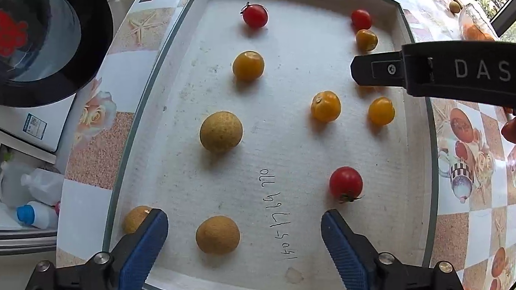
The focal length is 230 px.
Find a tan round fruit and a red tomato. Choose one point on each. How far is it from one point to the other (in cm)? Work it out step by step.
Tan round fruit: pixel (218, 233), depth ≈ 12.1 cm
Red tomato: pixel (345, 180), depth ≈ 13.3 cm
Gap across the image ≈ 8.3 cm
Depth gap = 13.3 − 12.1 = 1.2 cm
Total distance = √(gap across the image² + depth gap²) = √(8.3² + 1.2²) = 8.4 cm
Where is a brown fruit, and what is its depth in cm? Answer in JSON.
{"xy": [136, 216], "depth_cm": 12.3}
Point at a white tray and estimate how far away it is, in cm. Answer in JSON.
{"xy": [306, 43], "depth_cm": 18.3}
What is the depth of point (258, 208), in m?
0.146
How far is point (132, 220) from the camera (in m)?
0.123
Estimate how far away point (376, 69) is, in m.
0.119
